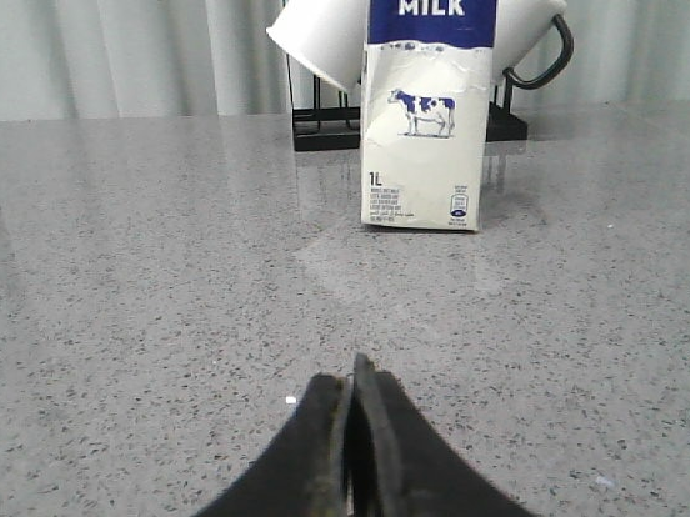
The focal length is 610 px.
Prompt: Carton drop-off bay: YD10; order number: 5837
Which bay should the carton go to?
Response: The carton should go to bay YD10.

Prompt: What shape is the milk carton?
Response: It is a tall rectangular box.

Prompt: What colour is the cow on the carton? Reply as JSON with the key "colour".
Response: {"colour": "blue"}

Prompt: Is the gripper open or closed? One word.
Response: Closed

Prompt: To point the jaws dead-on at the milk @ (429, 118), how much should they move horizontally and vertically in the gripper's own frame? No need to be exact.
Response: Right 5 cm / up 3 cm.

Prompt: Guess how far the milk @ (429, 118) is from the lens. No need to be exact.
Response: 35 cm.

